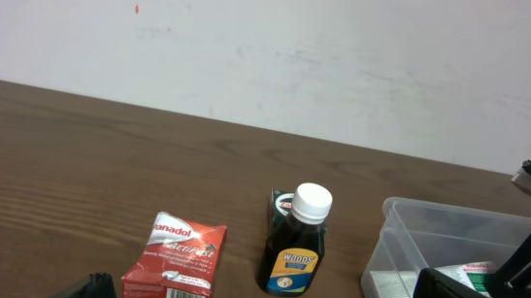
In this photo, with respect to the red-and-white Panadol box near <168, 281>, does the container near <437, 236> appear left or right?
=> right
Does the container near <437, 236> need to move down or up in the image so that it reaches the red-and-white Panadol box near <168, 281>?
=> down
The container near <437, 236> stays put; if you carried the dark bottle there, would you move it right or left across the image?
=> right
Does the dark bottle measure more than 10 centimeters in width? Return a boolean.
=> false
